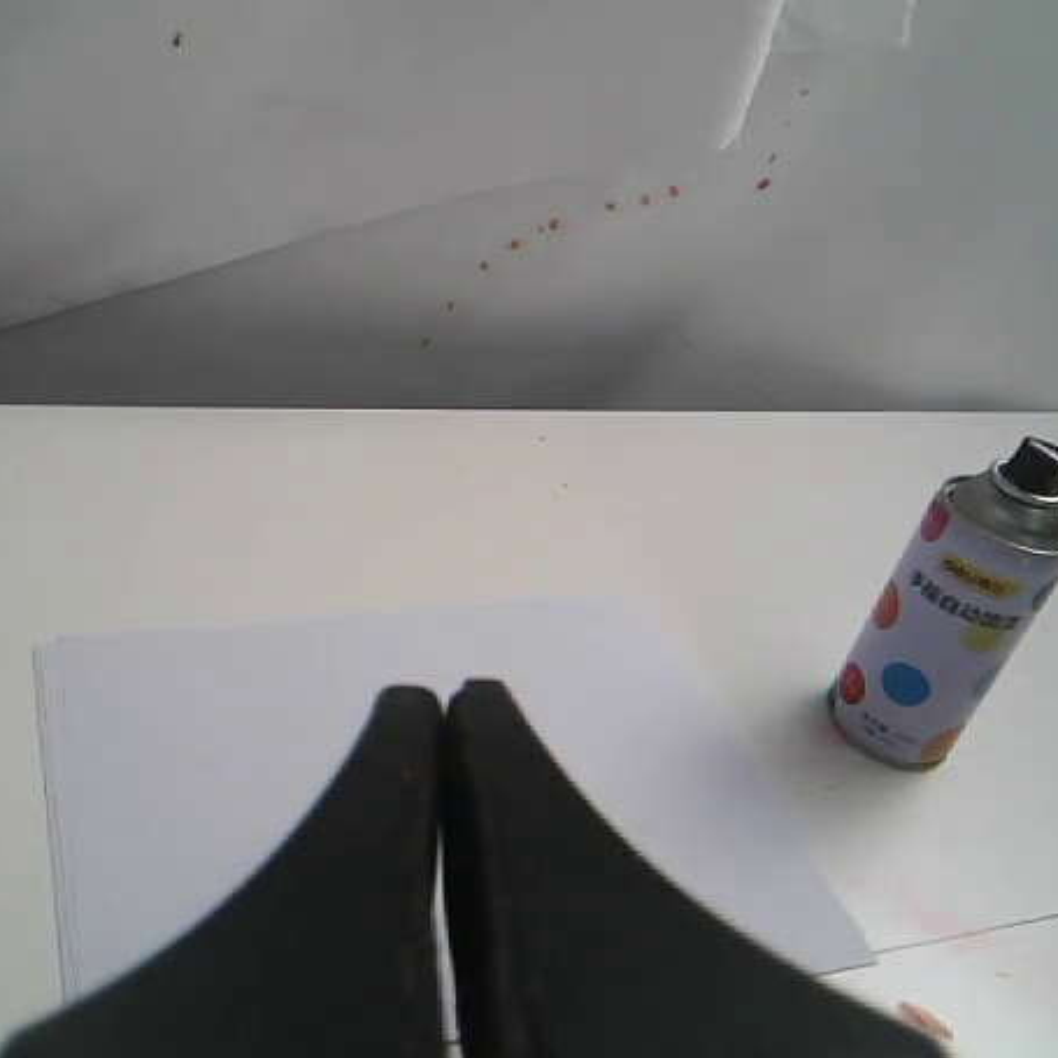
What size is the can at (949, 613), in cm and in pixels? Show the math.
Physical size ≈ 16.4 cm
Endpoints: (866, 750), (1053, 445)
Apparent size = √((1053 - 866)² + (750 - 445)²) = 358 px
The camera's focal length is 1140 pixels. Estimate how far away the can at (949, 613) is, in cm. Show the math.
Distance from the camera = focal length · physical size / apparent size = 1140 · 16.4 / 358 = 52.2 cm
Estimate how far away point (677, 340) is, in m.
0.873
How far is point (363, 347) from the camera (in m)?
0.790
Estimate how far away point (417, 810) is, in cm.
8.9
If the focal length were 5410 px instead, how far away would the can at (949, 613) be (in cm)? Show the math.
Distance from the camera = focal length · physical size / apparent size = 5410 · 16.4 / 358 = 247.8 cm
